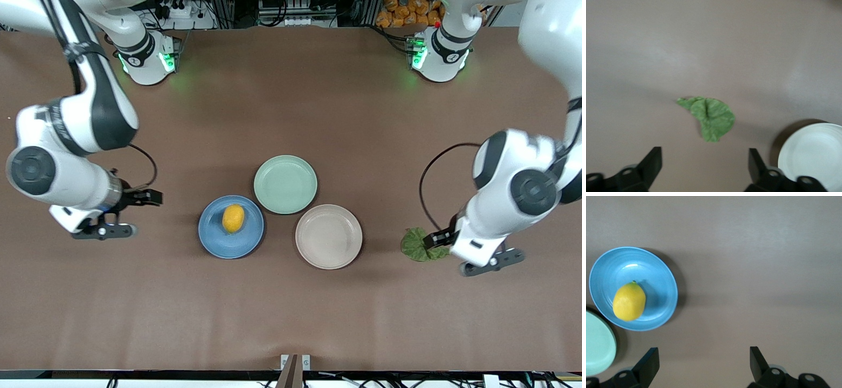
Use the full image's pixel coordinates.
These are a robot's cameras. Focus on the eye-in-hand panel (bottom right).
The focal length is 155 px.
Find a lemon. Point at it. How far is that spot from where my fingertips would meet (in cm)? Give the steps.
Where the fingertips would meet: pixel (704, 348), depth: about 16.4 cm
Lemon: pixel (629, 301), depth: about 32.6 cm
Forward = object depth - fingertip depth = 32.6 - 16.4 = 16.2 cm
Right of the fingertips: about -17.0 cm
Down from the fingertips: about -4.0 cm
Straight-line distance = sqrt(forward^2 + right^2 + down^2) = sqrt(16.2^2 + (-17.0)^2 + (-4.0)^2) = 23.8 cm
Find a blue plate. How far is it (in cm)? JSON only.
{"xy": [662, 276], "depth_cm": 35.8}
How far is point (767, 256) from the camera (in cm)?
35.5
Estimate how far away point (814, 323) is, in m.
0.401
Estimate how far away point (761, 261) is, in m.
0.358
